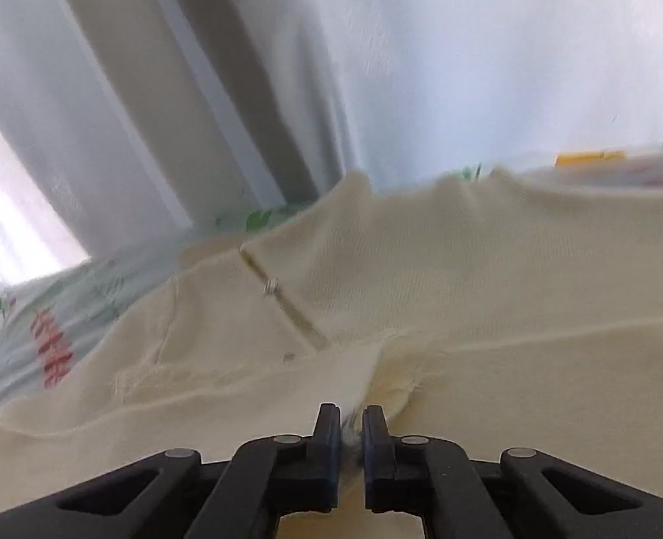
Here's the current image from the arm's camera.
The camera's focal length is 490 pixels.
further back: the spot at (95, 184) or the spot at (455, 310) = the spot at (95, 184)
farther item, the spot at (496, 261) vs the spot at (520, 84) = the spot at (520, 84)
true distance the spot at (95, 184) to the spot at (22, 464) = 0.252 metres
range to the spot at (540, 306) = 0.214 metres
